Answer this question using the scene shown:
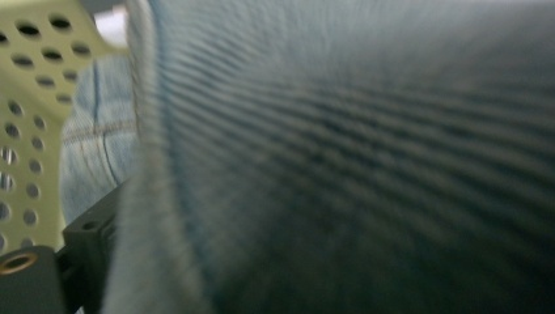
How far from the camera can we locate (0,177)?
0.462 feet

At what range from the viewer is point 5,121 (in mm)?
151

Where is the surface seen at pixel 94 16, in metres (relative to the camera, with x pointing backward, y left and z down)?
(-0.149, 0.096, -0.074)

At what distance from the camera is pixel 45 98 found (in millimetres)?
173

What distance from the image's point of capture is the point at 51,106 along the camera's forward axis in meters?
0.178

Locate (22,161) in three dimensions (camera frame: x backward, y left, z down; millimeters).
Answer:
(-155, 140, 2)

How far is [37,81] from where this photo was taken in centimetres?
16.4

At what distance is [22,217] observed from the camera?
0.147 m

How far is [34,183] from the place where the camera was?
0.520 feet

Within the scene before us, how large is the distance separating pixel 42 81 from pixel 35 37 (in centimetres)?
3.0

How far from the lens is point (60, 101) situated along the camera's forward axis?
17.9cm

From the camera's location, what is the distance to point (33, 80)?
0.532ft

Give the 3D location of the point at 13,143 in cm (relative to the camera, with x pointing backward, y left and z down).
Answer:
(-15.2, 14.2, -0.8)
